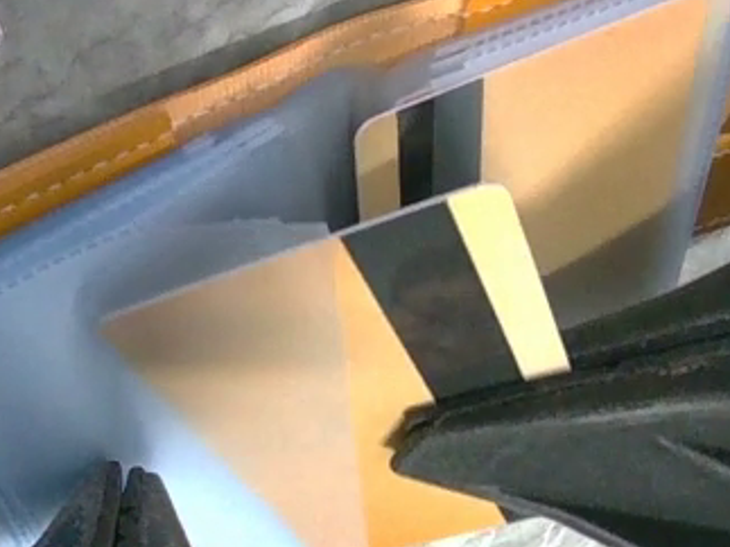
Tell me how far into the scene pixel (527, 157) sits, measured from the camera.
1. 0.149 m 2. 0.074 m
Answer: 1
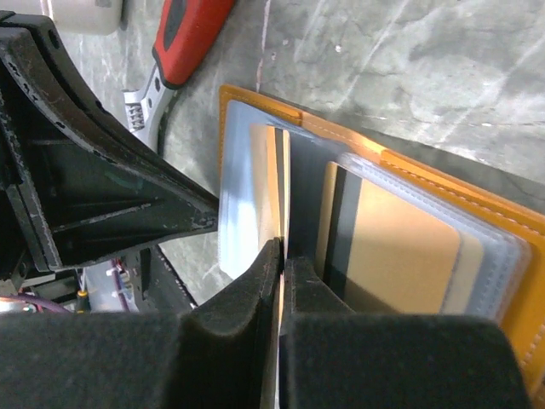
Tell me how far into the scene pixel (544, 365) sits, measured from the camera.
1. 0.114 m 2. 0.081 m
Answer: 2
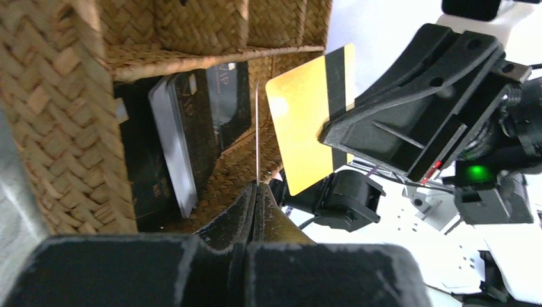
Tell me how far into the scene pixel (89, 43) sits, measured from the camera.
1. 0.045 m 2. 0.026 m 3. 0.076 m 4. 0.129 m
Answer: 3
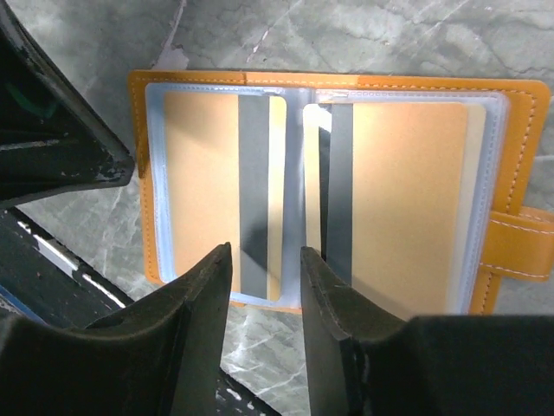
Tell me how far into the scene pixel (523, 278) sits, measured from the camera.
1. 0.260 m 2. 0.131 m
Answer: 2
